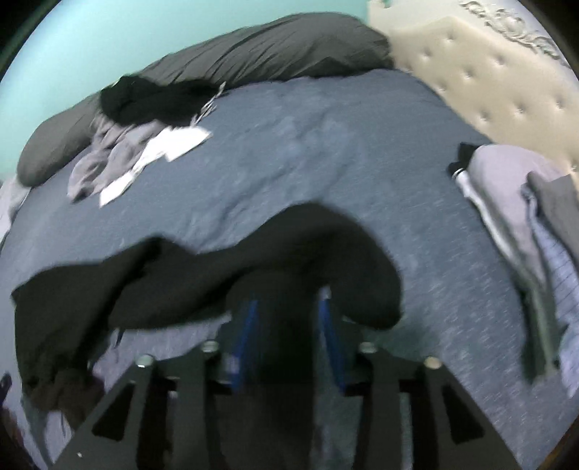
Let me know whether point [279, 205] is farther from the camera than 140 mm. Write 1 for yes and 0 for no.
1
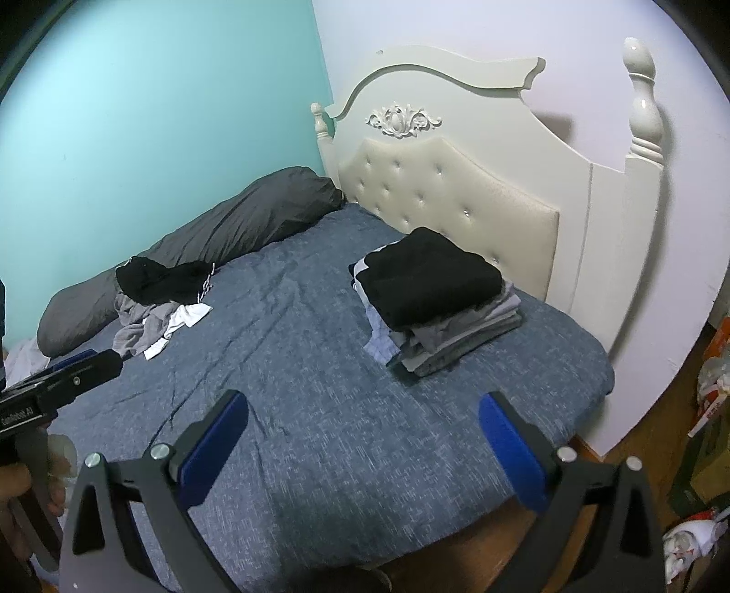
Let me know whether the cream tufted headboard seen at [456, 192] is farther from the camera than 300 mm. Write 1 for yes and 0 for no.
1
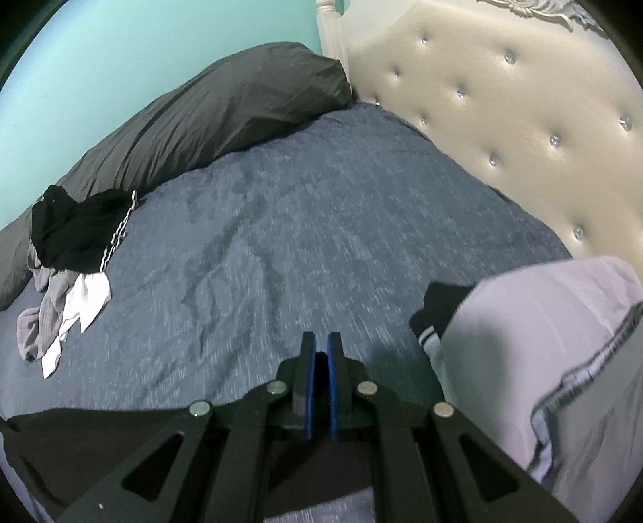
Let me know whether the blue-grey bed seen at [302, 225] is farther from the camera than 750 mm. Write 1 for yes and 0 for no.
0
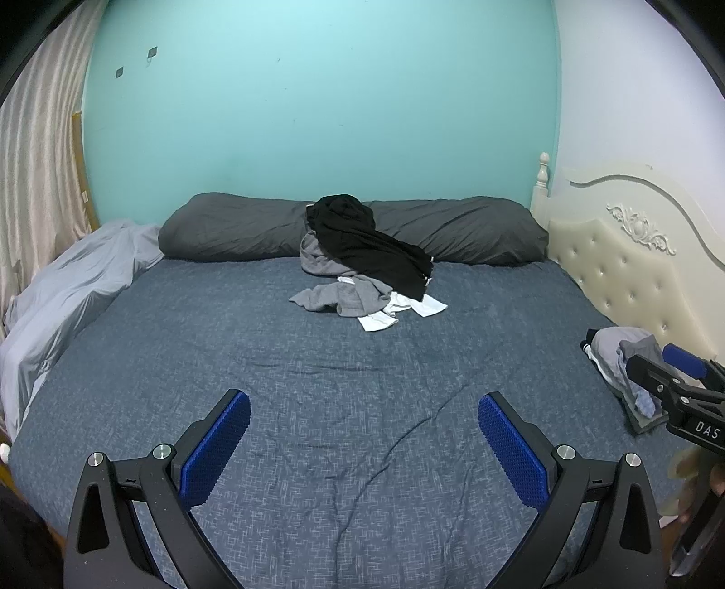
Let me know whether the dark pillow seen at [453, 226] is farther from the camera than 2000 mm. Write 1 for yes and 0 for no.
0
